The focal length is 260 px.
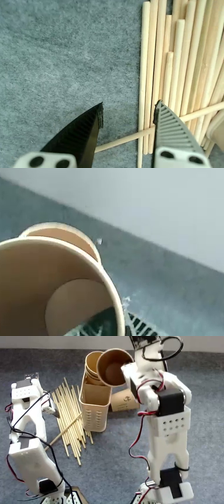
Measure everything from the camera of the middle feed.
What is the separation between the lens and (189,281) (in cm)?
45.9

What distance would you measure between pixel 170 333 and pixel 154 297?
64 millimetres

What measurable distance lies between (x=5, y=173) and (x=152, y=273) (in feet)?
1.090

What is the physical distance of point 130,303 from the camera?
416 mm

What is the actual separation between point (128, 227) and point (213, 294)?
0.198m

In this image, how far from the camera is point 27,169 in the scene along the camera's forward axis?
0.490m

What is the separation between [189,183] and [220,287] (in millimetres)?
200

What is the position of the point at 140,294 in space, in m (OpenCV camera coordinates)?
(0.047, 0.070, 0.429)

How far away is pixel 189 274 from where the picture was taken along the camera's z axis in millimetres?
468

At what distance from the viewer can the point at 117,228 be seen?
1.651 ft

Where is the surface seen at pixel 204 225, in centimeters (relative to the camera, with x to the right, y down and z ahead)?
(15.1, -4.4, 42.4)

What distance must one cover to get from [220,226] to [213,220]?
0.054ft

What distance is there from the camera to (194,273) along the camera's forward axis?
470mm

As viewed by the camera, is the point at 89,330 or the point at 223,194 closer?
the point at 89,330

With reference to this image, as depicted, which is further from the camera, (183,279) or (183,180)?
(183,279)

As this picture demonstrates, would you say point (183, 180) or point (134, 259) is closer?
point (183, 180)

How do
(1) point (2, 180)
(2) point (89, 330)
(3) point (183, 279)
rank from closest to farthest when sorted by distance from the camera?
1. (2) point (89, 330)
2. (3) point (183, 279)
3. (1) point (2, 180)

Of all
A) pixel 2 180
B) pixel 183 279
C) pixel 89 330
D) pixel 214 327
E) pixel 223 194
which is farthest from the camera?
pixel 2 180

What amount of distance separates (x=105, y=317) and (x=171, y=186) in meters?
0.323

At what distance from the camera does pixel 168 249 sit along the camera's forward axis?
49.3 centimetres

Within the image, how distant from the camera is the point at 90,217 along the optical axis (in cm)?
50.8

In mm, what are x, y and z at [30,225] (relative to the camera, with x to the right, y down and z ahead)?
(-140, -45, 475)

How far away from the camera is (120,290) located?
428 millimetres
